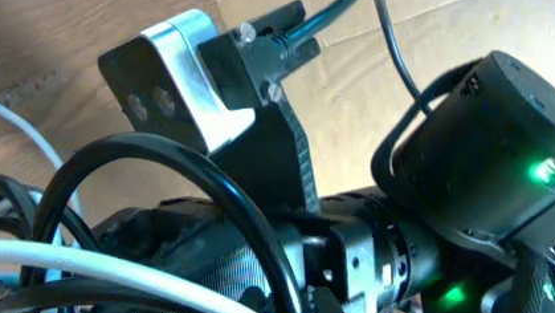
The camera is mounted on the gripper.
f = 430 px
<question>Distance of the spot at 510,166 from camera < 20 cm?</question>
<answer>yes</answer>
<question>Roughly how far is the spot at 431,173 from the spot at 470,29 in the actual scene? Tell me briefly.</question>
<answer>approx 70.5 cm</answer>
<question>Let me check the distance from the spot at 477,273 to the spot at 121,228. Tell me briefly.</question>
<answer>14.9 cm</answer>
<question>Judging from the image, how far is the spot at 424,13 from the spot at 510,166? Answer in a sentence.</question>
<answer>I get 69.8 cm.</answer>
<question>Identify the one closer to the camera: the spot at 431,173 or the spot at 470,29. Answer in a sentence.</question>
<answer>The spot at 431,173 is closer to the camera.</answer>
